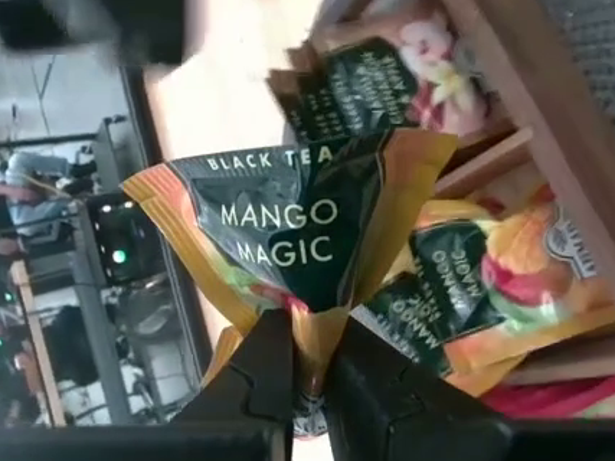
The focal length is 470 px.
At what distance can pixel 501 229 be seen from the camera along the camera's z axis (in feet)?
0.575

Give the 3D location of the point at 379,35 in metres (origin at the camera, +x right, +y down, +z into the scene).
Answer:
(0.026, -0.071, 0.174)

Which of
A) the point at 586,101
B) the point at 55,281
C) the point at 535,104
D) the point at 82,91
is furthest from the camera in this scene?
the point at 82,91

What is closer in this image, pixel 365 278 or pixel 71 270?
pixel 365 278

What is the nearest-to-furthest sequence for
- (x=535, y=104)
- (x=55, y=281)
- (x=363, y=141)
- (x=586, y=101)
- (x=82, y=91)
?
(x=363, y=141) → (x=535, y=104) → (x=586, y=101) → (x=55, y=281) → (x=82, y=91)

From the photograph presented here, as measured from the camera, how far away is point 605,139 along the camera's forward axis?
178 millimetres

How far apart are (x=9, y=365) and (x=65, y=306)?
17.20 inches

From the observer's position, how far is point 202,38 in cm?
38.6

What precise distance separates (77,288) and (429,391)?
8.834ft

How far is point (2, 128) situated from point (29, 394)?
2572mm

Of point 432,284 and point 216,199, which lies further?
point 432,284

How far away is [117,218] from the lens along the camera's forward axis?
2.265 m

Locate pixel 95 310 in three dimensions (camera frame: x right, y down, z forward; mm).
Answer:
(-1136, 429, 2380)

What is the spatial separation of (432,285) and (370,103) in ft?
0.237

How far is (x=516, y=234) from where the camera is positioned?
0.174m

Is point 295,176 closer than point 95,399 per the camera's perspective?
Yes

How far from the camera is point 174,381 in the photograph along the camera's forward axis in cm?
273.6

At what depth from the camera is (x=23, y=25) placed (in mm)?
149

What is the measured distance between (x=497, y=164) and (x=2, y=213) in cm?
305.7

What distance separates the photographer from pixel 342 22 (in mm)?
178

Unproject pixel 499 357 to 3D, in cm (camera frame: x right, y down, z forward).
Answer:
(6.6, 4.5, 17.0)

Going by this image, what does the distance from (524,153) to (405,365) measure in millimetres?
120

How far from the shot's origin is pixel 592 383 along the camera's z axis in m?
0.155
